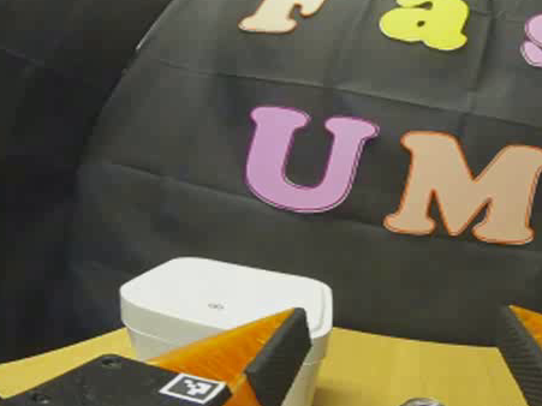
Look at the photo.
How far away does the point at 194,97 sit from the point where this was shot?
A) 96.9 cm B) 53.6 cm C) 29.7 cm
A)
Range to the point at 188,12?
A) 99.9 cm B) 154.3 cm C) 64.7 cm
A)
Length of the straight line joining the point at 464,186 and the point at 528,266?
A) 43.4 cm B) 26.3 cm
B)
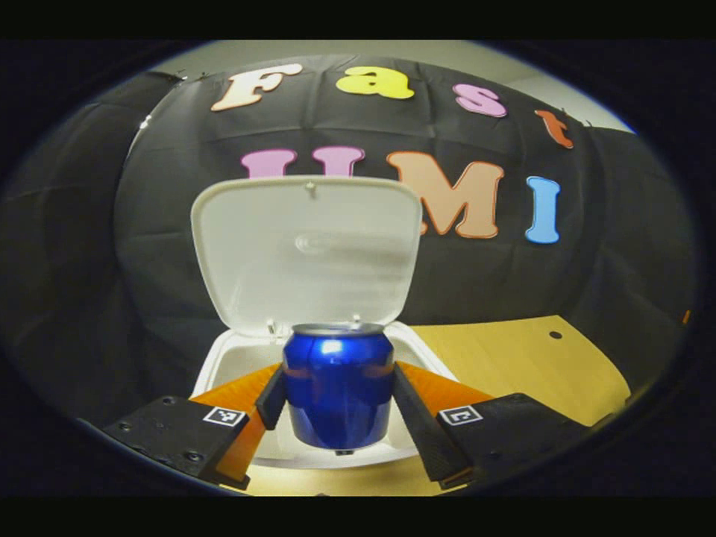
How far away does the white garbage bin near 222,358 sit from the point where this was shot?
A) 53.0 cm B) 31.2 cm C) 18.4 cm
C)
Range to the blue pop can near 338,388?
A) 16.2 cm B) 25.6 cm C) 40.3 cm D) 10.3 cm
D)
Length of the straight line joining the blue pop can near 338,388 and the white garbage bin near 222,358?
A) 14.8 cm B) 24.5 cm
A)
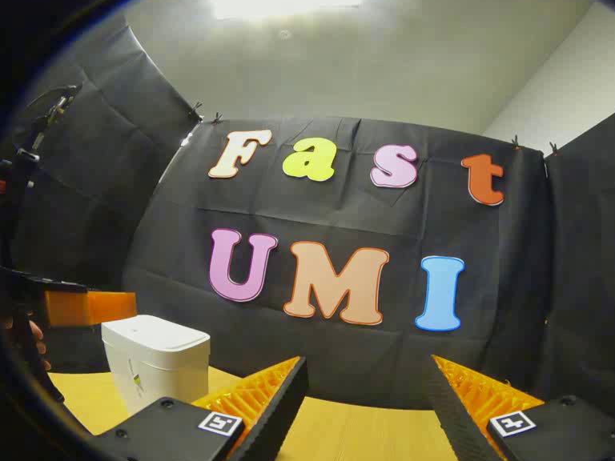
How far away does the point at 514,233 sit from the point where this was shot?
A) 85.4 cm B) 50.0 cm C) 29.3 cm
A)
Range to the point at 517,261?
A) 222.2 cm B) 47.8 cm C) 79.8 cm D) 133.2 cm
C)
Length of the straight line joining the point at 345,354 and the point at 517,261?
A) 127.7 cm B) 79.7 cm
B)
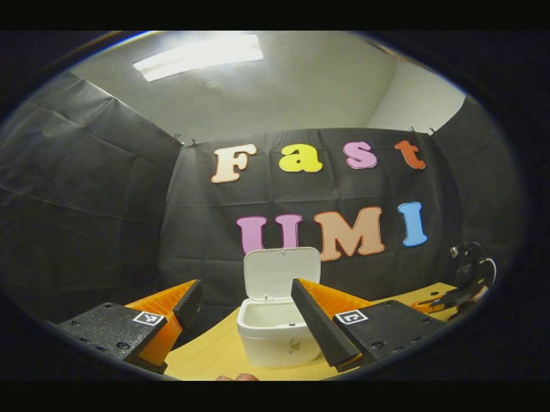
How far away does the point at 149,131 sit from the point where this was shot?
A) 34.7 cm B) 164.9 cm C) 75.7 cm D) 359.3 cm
C)
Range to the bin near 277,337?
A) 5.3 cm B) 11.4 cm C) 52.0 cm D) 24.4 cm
D)
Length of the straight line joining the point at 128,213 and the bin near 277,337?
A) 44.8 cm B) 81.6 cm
B)
